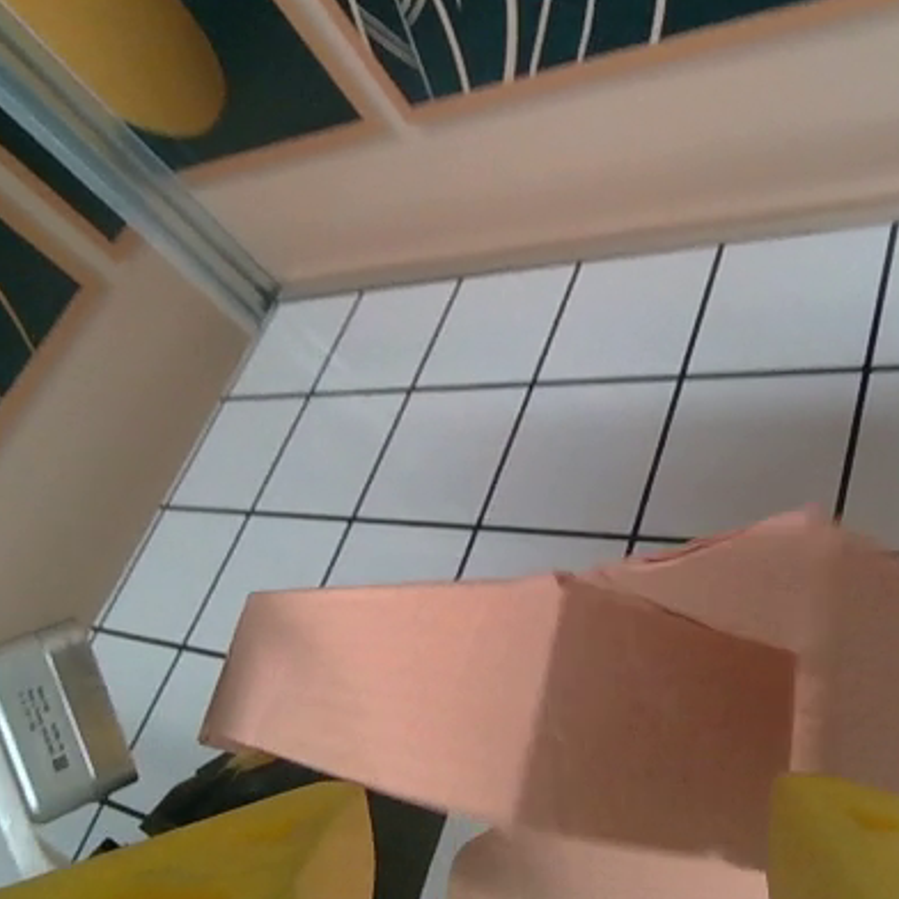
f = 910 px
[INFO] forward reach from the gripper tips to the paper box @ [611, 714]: 3.7cm
